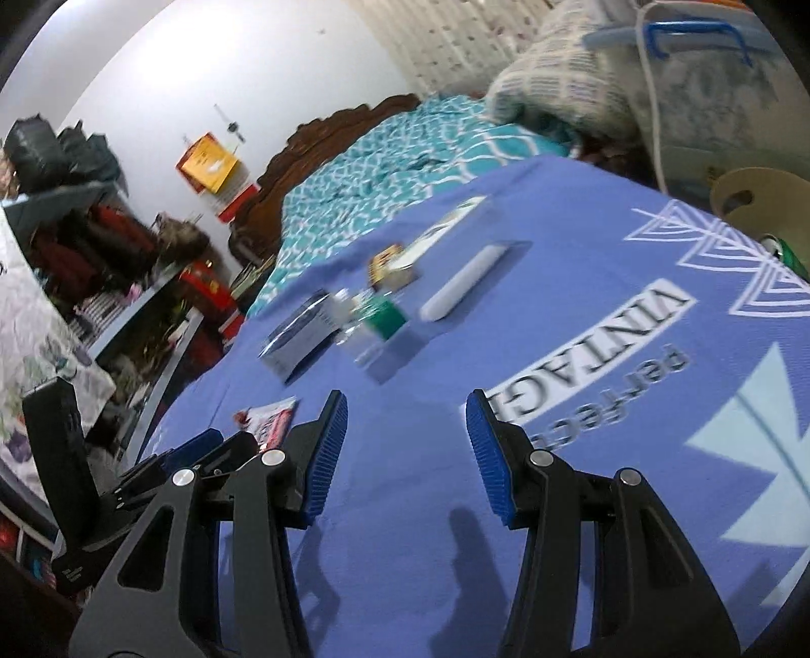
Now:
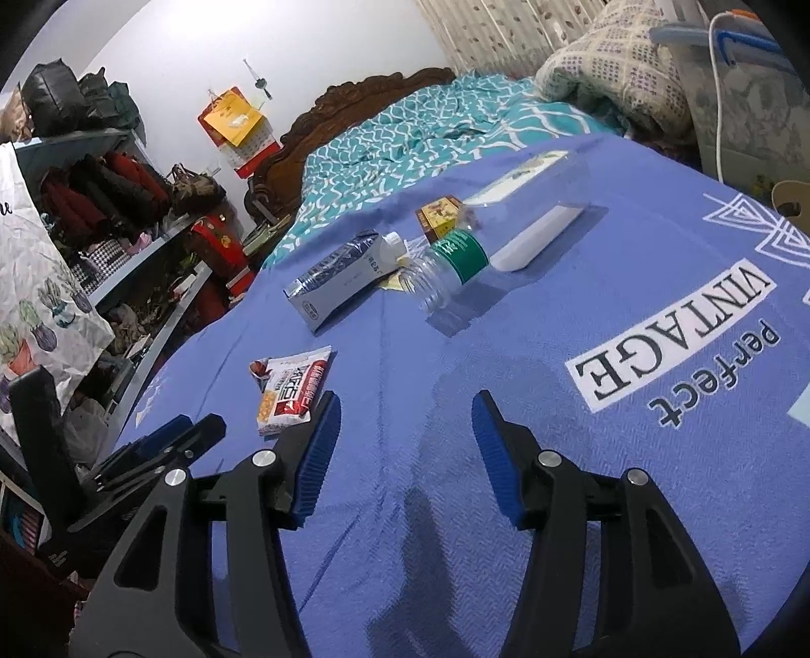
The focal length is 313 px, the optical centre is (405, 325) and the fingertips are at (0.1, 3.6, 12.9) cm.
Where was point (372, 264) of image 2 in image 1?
[327, 321]
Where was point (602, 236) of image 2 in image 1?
[520, 276]
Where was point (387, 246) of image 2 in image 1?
[337, 304]
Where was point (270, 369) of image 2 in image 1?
[249, 418]
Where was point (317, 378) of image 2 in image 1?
[284, 423]
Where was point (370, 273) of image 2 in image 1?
[326, 328]
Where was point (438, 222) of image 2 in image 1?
[381, 275]
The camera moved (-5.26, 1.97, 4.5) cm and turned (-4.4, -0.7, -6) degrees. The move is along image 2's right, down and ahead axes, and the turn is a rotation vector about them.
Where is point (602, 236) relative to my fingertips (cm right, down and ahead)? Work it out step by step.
In image 1: (520, 276)
Lens distortion: too large to triangulate
Estimated depth ~ 20.9 cm
Right of the camera ~ 16.0 cm
Down from the camera ~ -7.2 cm
From the fingertips = (right, down, depth) - fingertips = (16.0, -7.2, 20.9) - (0.1, 3.6, 12.9) = (15.9, -10.8, 8.0) cm
Between the fingers? no
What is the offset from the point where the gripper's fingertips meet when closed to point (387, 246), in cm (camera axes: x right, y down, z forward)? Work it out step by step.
In image 1: (337, 304)
Lens distortion: small
With the camera's turn undone = (337, 304) rotated by (4.4, 0.7, 6) degrees = (344, 273)
Shift in x = 344 - 387 = -43 px
Pixels from centre = 344 - 405 = -61 px
Depth = (focal length * move right - pixels from centre * move ahead) / shift = (313 * (-5.26) - (-61) * 4.5) / (-43) = (-1646.38 - (-274.5)) / (-43) = -1371.88 / (-43) = 31.9 cm
Right of the camera = (x - centre x) * depth / focal length = (387 - 405) * 31.9 / 313 = -1.8 cm
Down from the camera = (y - centre y) * depth / focal length = (246 - 325) * 31.9 / 313 = -8.1 cm
From the fingertips = (right, down, depth) - fingertips = (-1.8, -8.1, 31.9) - (0.1, 3.6, 12.9) = (-1.9, -11.7, 19.0) cm
Between the fingers? no
